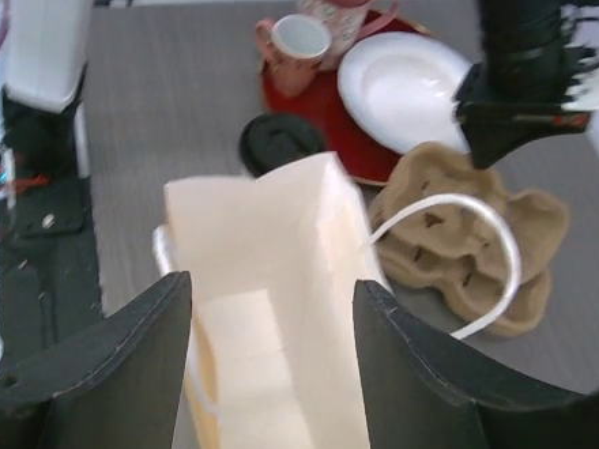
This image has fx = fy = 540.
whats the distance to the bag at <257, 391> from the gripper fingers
The bag at <257, 391> sits 42.2 cm from the gripper's fingertips.
